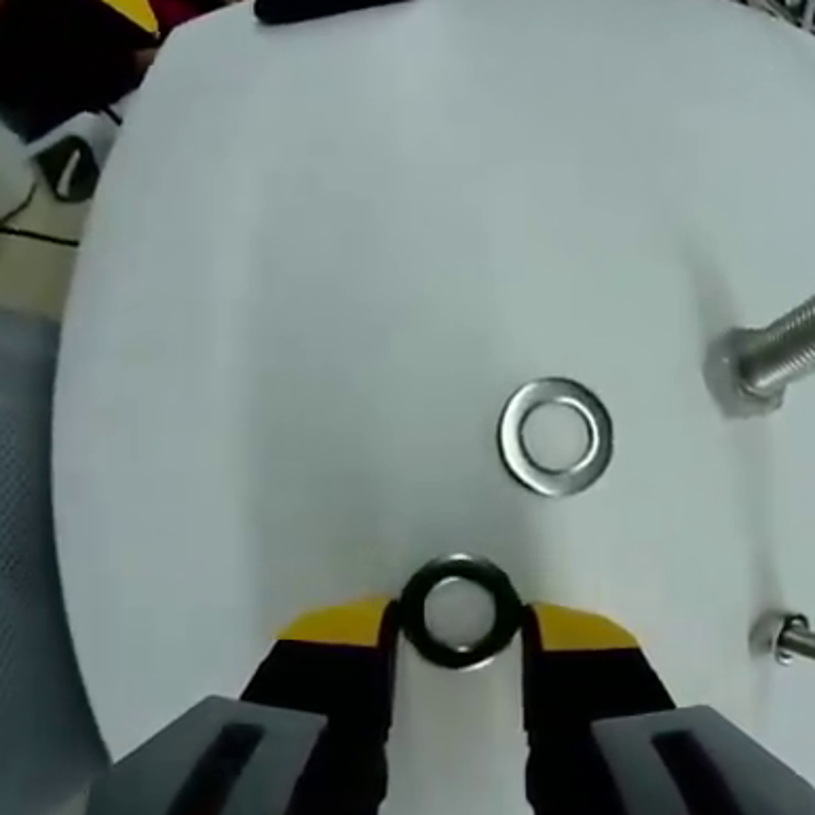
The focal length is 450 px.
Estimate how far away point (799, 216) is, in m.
0.15
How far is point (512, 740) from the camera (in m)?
0.11
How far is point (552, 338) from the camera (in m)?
0.14
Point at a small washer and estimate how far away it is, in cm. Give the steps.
Location: (535, 393)
Edge pixels: (555, 378), (555, 497)
Size in pixels = 497 - 378 = 119 px
True size ~ 3.5 cm
Distance = focal length * true size / size in pixels = 450 * 3.5 / 119 = 13.2 cm
